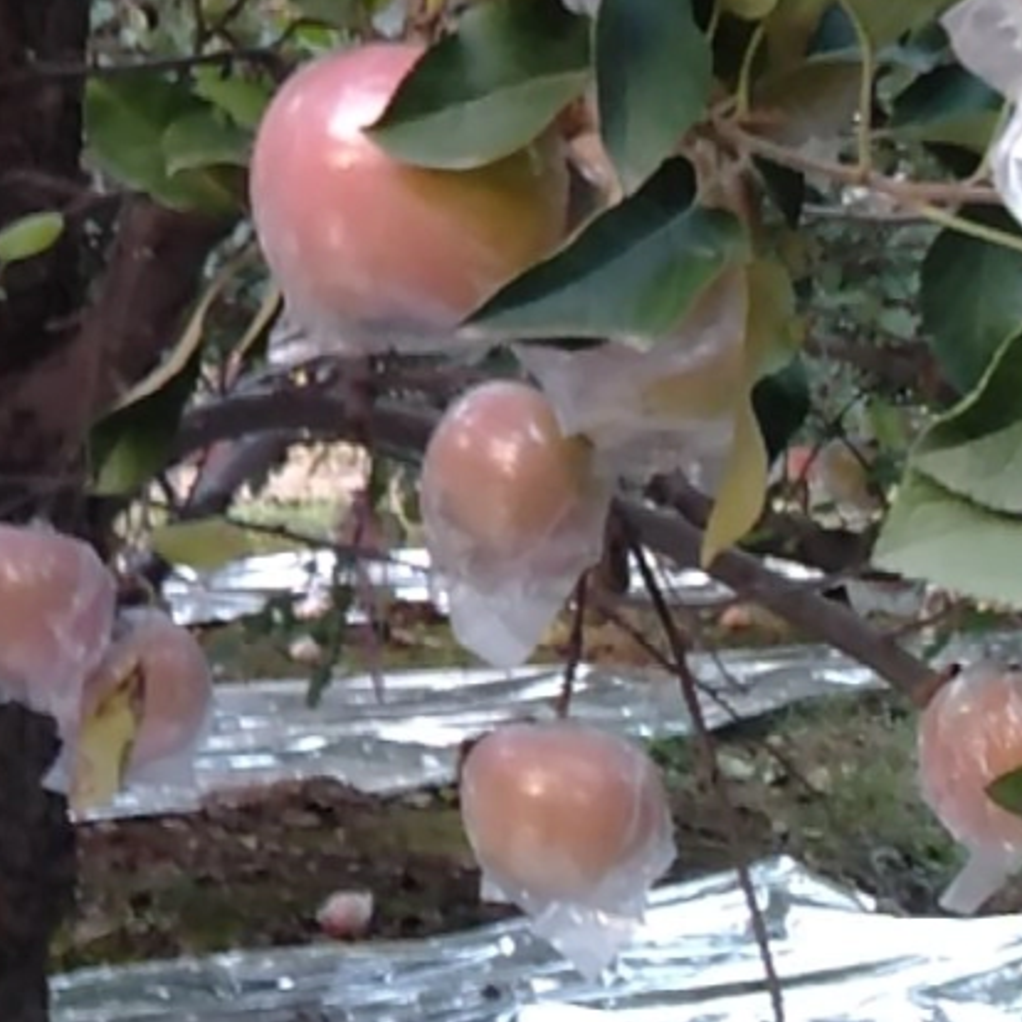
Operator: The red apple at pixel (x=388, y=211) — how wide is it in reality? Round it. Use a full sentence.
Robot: The red apple at pixel (x=388, y=211) is roughly 3 inches across.
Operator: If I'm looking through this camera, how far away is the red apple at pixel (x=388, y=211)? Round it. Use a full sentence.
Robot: The camera sees the red apple at pixel (x=388, y=211) at a depth of 29 inches.
